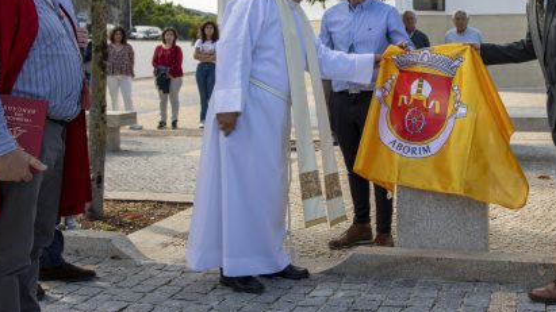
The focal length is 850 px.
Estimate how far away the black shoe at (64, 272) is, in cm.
507.4
